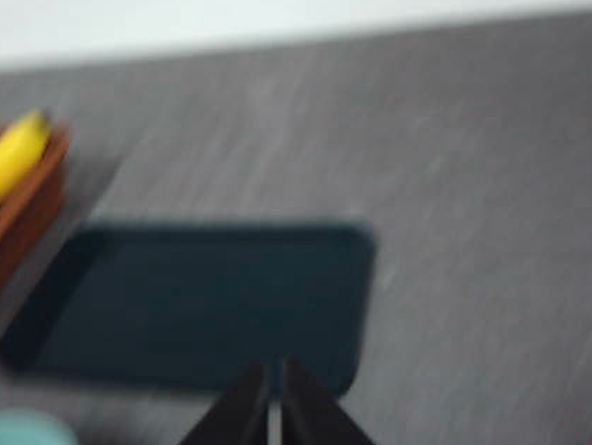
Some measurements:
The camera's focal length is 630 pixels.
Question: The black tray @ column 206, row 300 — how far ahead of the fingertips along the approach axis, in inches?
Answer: 12.4

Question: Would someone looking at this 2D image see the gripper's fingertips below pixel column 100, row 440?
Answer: no

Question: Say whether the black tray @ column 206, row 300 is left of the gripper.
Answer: yes

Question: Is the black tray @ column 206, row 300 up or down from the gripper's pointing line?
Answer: down

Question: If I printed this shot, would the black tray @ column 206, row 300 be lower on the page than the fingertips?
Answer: no

